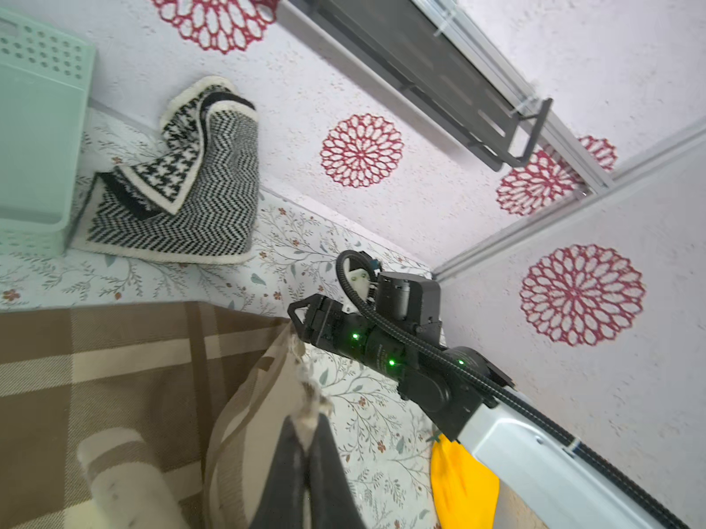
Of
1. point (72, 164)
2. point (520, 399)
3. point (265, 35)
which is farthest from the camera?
point (265, 35)

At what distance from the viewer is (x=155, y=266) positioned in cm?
41.4

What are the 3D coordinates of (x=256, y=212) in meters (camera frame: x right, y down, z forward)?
(-0.166, -0.082, 0.484)

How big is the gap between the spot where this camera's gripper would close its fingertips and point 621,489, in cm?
27.7

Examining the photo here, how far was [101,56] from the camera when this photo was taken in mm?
432

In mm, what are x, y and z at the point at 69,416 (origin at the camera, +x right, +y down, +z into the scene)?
(-314, 159, 288)

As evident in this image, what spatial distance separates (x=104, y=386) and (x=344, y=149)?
0.546 metres

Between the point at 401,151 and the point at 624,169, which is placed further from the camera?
the point at 624,169

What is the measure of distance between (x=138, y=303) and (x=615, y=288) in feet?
2.837

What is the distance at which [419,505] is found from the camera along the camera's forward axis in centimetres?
53.7

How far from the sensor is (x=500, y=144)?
1.776 ft

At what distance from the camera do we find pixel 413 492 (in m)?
0.539

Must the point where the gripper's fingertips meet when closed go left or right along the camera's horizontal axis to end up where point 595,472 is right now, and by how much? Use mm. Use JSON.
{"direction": "right", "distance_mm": 195}

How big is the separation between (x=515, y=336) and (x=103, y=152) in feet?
3.042

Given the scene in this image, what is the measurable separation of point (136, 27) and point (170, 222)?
0.286 metres

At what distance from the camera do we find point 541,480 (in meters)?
0.253

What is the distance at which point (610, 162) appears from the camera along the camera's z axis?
69.7 cm

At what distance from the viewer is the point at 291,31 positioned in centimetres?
44.6

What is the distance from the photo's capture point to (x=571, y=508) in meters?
0.242

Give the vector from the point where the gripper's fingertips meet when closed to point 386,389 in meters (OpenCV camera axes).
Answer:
(0.075, 0.182, 0.508)

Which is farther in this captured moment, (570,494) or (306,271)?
(306,271)

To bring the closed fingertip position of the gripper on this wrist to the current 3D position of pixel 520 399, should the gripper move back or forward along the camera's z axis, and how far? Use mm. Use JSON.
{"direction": "forward", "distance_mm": 193}

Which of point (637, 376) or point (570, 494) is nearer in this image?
point (570, 494)

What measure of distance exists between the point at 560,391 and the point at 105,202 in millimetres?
899

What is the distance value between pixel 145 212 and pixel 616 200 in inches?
36.44

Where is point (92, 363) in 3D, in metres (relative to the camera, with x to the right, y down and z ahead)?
(-0.316, 0.113, 0.319)

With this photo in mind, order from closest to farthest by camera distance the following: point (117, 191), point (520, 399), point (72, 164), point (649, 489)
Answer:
point (520, 399)
point (72, 164)
point (117, 191)
point (649, 489)
